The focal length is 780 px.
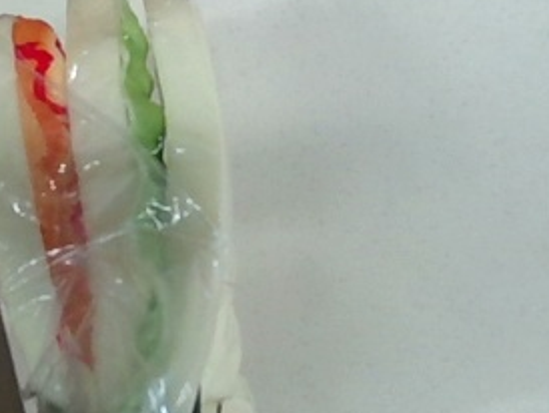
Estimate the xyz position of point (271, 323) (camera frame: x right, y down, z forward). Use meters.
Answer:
(-0.002, 0.038, 0.263)

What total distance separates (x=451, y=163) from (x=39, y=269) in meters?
0.158

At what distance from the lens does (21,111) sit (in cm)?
13.6

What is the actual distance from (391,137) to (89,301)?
0.145 metres

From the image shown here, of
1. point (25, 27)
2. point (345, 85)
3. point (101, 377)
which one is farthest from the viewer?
point (345, 85)

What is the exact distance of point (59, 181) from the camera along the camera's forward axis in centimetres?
13.2

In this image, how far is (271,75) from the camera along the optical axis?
0.241 metres

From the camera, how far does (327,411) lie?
27.2 centimetres

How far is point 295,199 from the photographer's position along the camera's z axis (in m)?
0.252

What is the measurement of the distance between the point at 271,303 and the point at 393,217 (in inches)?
1.92

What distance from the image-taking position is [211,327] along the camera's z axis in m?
0.133

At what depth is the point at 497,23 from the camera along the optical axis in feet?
0.789

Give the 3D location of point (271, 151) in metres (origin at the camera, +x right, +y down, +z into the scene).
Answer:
(-0.001, -0.018, 0.247)

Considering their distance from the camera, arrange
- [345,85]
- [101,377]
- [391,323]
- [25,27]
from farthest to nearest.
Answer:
[391,323], [345,85], [25,27], [101,377]

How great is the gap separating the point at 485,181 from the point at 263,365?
0.094 m

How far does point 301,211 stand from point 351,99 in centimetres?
3.9

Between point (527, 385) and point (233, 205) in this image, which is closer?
point (233, 205)

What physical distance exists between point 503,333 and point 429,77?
8.9 cm

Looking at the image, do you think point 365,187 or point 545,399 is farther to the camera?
point 545,399

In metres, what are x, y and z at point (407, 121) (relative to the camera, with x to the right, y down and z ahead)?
(0.041, -0.027, 0.247)

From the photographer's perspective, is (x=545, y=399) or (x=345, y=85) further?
(x=545, y=399)

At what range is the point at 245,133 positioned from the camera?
24.5 cm

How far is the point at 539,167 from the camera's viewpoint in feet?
0.831
